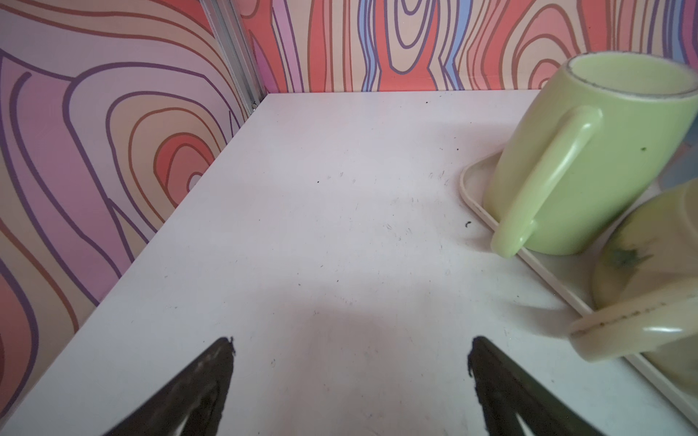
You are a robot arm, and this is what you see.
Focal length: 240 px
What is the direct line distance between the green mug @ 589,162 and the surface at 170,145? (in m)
Around 0.415 m.
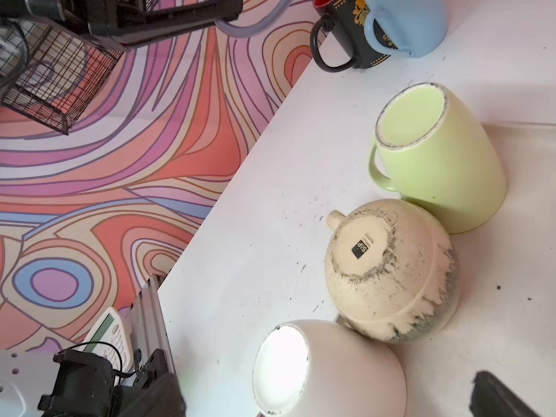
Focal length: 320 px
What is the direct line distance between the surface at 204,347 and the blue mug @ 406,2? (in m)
Around 0.489 m.
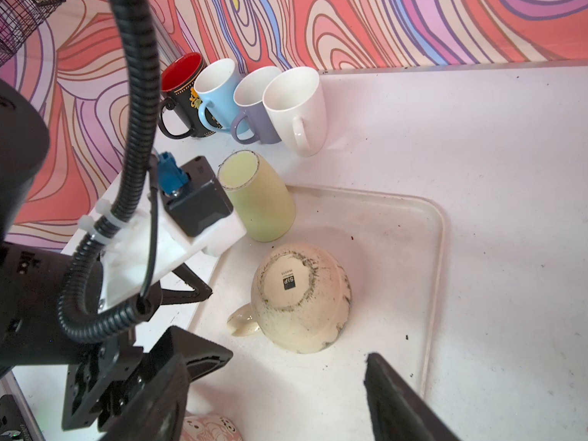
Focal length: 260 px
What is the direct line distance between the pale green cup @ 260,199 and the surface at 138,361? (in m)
Around 0.202 m.
